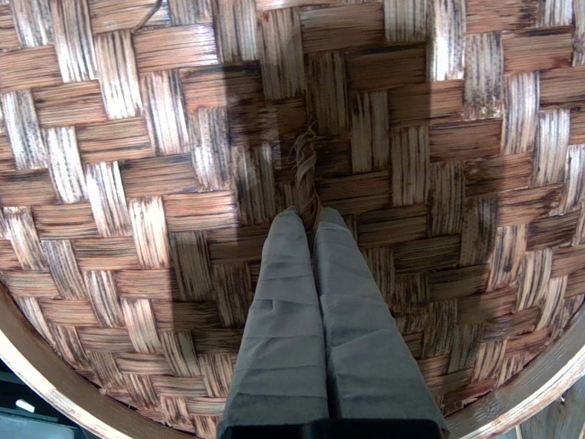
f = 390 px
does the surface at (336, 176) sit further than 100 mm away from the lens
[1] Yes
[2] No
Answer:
[1] Yes
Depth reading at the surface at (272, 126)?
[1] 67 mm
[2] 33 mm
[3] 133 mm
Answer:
[3] 133 mm
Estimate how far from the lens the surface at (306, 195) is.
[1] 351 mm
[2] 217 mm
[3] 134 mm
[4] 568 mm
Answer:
[3] 134 mm
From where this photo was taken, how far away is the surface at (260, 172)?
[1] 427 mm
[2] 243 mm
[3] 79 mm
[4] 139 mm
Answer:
[4] 139 mm
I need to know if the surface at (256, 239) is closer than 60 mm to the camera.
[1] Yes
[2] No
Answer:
[2] No
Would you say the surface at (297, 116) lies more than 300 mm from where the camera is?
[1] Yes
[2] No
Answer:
[2] No
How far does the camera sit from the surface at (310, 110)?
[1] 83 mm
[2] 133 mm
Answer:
[2] 133 mm
